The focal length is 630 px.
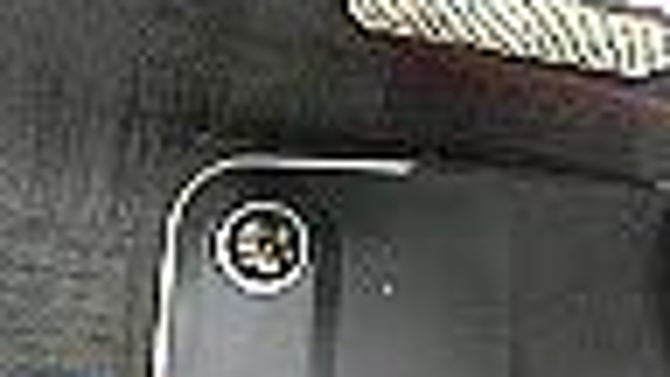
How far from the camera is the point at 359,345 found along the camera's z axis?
0.399m

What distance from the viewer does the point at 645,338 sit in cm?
48.5

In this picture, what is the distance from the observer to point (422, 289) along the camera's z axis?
415 millimetres

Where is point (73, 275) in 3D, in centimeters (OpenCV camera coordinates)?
(-24.7, 8.5, 62.9)

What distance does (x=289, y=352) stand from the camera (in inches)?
15.23

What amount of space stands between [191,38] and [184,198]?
315 mm

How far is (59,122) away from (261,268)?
0.339 m

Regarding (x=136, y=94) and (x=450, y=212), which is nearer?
(x=450, y=212)

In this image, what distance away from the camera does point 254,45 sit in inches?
26.38

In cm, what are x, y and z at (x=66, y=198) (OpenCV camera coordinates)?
(-25.0, 1.2, 62.9)

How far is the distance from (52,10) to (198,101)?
148 millimetres

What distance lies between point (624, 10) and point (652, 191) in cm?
17.9

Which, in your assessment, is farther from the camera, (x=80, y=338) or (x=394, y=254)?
(x=80, y=338)

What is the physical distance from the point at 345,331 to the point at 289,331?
1.43 inches

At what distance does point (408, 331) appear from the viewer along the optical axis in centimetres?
40.8

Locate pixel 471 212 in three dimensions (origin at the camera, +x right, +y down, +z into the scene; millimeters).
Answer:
(96, 17, 430)

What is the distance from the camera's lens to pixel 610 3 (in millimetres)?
567

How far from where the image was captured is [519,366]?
17.90 inches

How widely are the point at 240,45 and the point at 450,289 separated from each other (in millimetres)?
369

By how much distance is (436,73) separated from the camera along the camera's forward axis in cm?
71.4
